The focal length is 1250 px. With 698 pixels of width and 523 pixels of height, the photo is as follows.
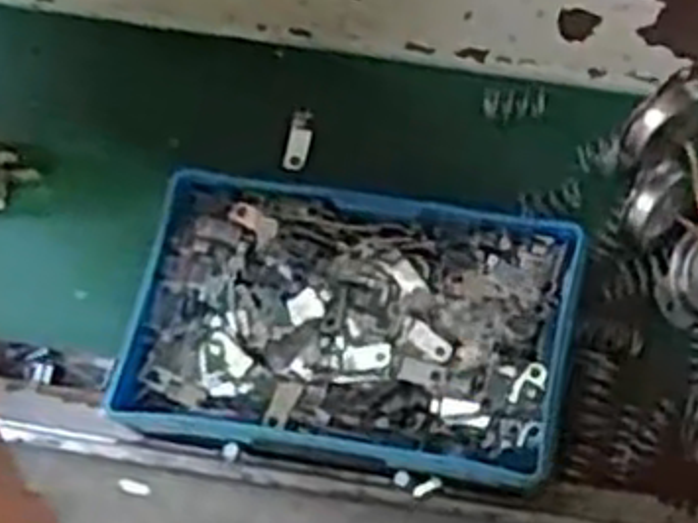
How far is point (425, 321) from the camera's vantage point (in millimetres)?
342

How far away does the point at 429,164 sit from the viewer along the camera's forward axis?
0.364 meters

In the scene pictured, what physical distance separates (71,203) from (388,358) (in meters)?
0.109

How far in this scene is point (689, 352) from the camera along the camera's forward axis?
33.5 centimetres

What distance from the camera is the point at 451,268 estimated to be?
34.3cm

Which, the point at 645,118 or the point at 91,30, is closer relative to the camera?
the point at 645,118

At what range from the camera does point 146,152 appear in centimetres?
38.5

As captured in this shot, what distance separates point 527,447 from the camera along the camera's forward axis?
1.058 ft

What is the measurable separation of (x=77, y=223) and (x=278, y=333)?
7.5 cm

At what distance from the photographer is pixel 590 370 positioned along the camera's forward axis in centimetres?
33.6

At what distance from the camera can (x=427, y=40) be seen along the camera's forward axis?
0.376 m

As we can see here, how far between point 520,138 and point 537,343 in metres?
0.063

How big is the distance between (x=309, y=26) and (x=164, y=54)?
0.045 metres

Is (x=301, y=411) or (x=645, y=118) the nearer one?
(x=645, y=118)

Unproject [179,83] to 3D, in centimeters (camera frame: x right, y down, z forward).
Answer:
(-5.0, -5.4, 38.9)

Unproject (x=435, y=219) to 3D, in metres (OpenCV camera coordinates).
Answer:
(0.024, -0.012, 0.344)

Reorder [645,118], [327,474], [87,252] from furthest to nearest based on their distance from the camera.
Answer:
[87,252], [327,474], [645,118]

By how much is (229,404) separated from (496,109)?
11.1 centimetres

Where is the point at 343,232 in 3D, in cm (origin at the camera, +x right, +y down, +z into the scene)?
(-0.1, -0.8, 34.9)

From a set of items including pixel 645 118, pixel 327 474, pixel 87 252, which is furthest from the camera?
pixel 87 252

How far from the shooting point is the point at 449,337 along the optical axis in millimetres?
340

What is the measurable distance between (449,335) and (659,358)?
0.058 metres

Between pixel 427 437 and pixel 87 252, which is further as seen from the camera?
pixel 87 252
